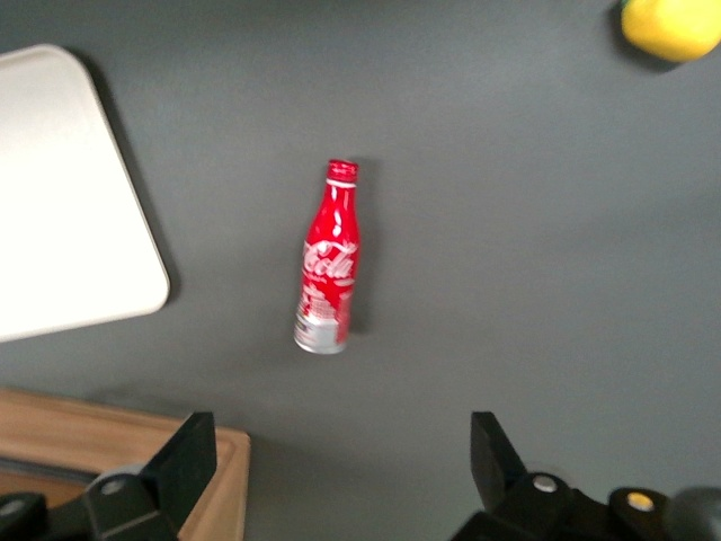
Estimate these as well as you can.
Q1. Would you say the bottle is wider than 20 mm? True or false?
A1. True

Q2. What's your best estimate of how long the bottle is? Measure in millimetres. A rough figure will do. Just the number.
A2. 184

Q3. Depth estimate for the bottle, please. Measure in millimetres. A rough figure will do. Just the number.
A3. 390

